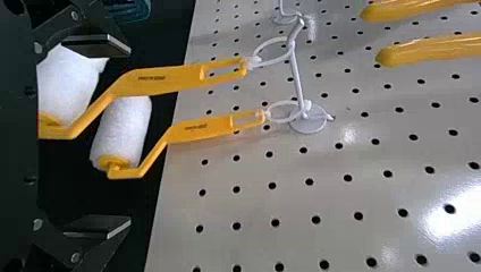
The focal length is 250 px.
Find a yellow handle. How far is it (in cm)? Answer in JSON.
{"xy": [453, 47], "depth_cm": 12.8}
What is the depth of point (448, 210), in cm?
16.9
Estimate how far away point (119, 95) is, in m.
0.170
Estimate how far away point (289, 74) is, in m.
0.265
